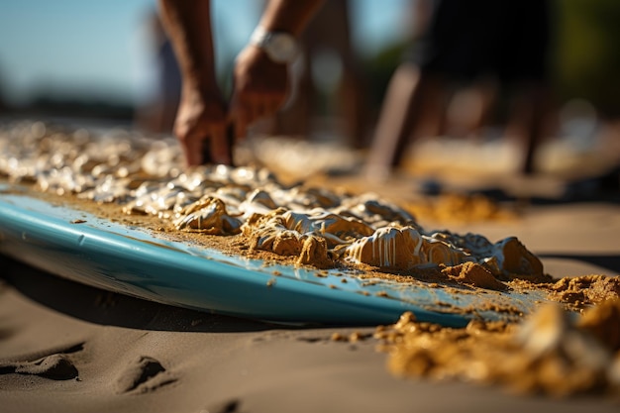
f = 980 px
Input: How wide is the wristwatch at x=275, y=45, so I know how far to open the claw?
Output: approximately 3.5 cm
